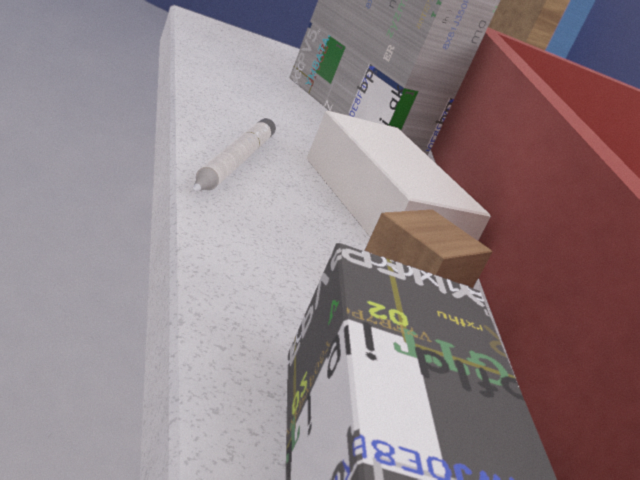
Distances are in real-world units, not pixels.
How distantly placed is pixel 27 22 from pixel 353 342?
2876 mm

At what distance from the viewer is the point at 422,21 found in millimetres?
437

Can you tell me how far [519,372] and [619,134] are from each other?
28.5cm

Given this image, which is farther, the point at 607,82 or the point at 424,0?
the point at 607,82

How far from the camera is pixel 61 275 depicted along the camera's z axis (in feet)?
5.061

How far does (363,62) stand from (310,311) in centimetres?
27.0

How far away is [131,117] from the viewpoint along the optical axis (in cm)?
238.0

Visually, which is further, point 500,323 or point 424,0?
point 424,0

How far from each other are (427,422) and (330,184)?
0.222m

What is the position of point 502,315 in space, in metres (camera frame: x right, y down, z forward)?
(0.068, 0.028, 0.315)

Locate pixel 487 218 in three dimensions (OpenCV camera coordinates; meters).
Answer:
(0.069, -0.009, 0.347)

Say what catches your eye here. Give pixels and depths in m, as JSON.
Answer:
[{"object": "pen", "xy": [233, 155], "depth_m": 0.345}]

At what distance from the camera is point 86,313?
1468 millimetres

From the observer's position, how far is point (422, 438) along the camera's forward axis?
0.161 metres

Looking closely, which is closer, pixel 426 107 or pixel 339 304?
pixel 339 304

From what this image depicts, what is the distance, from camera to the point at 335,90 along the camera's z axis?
19.30 inches

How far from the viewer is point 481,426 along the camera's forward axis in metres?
0.173

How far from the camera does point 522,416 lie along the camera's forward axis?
183 millimetres
